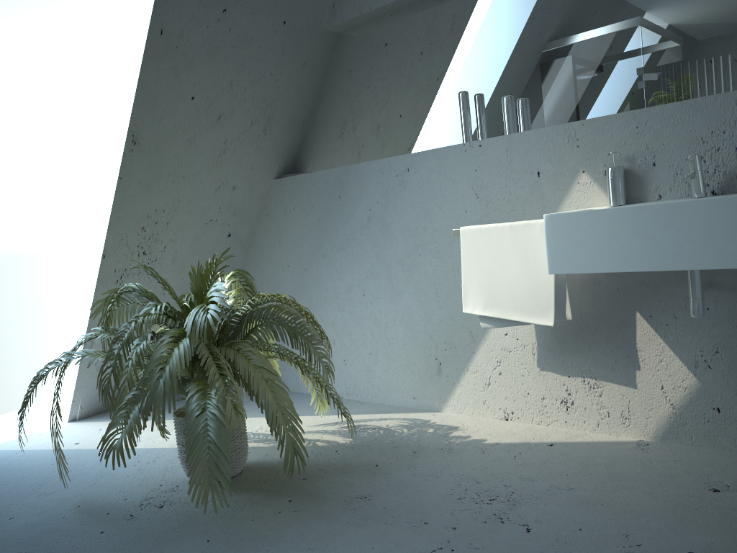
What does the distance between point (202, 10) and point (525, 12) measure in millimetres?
1341

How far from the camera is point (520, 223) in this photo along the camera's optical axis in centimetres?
241

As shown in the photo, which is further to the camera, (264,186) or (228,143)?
(264,186)

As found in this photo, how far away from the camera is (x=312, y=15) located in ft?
10.1

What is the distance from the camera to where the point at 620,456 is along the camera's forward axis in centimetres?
229

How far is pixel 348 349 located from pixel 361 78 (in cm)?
140

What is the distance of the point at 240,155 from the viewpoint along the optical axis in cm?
330

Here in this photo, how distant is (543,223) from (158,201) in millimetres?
1842

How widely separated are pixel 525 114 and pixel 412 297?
3.20 ft

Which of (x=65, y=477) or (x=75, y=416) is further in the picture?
(x=75, y=416)

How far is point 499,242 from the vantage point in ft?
8.15

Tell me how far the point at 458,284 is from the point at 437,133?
0.72m

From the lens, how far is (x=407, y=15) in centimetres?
300

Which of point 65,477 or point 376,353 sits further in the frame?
point 376,353

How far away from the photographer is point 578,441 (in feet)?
8.14

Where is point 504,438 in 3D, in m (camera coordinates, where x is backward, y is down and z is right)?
(-2.59, 0.66, 0.55)

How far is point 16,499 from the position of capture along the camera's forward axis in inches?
99.2

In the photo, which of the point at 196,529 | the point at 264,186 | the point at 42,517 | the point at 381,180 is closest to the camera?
the point at 196,529

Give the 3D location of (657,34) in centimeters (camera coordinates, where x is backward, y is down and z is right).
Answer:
(-232, -88, 105)

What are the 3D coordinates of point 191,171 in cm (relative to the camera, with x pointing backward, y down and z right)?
(-314, -52, -87)

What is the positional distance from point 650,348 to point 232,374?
1520 mm

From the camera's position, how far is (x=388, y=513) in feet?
6.71

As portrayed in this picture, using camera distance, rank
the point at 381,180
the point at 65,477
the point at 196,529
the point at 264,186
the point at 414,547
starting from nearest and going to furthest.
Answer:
the point at 414,547
the point at 196,529
the point at 65,477
the point at 381,180
the point at 264,186
